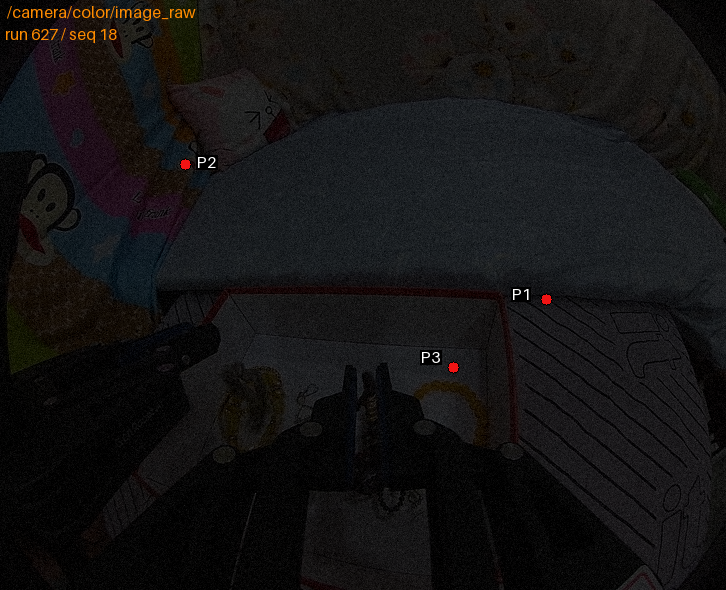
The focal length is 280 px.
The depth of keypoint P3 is 21.2 cm.
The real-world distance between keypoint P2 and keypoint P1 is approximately 76.7 cm.
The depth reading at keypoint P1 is 23.3 cm.
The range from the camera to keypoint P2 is 52.8 cm.
